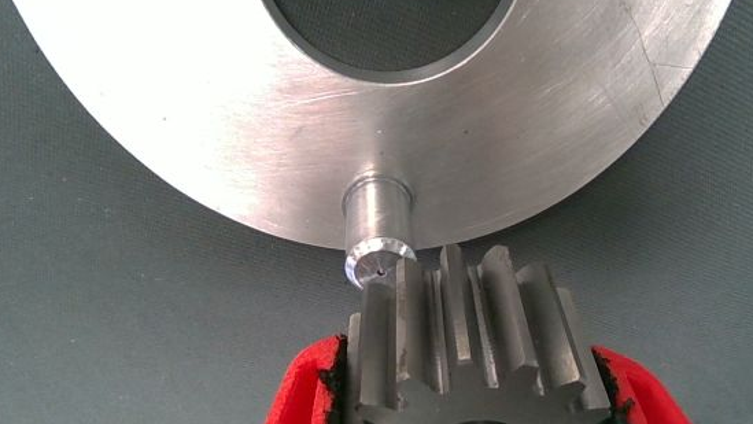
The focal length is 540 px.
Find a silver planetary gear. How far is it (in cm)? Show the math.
Location: (476, 394)
Edges: (348, 373), (599, 380)
Apparent size = √((599 - 348)² + (380 - 373)²) = 251 px
Actual size ≈ 3.7 cm
Depth = focal length · actual size / apparent size = 540 · 3.7 / 251 = 8.0 cm
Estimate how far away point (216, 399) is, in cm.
17.0
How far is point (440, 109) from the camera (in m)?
0.11
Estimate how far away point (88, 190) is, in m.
0.12
